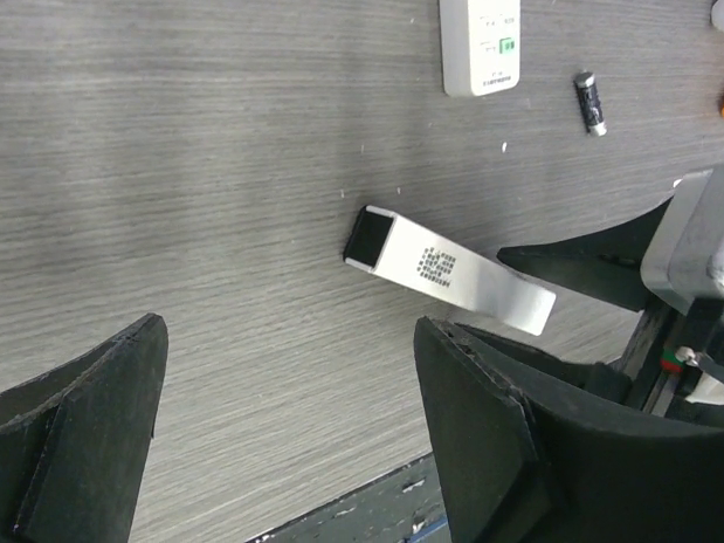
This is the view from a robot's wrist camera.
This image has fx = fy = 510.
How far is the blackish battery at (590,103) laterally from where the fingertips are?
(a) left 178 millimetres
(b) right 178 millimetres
(b) right 178 millimetres
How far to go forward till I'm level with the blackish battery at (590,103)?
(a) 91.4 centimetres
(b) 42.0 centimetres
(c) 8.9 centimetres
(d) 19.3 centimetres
(d) 19.3 centimetres
